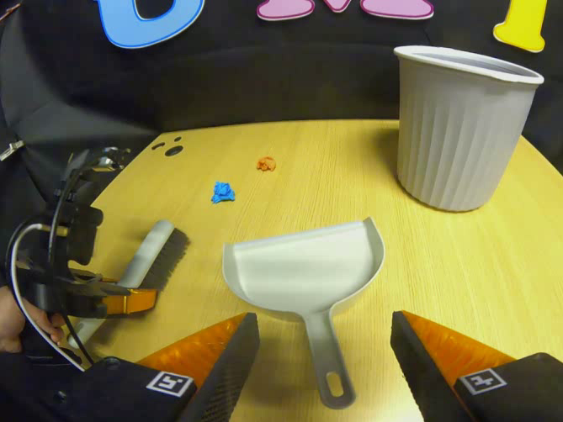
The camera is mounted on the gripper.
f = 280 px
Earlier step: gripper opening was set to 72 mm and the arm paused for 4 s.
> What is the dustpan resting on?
The dustpan is resting on the yellow wooden tabletop.
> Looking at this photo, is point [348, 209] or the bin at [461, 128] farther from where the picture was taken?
point [348, 209]
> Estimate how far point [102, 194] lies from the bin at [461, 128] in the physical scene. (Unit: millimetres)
769 mm
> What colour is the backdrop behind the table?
The backdrop is black.
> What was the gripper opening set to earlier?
72 mm
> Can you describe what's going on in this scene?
It looks like a small sweeping-up task set out on a table, with a dustpan in the middle, a bin at the back right and two crumpled scraps further back. On the left, another gripper is by a brush, and colourful cut-out shapes hang along the top.
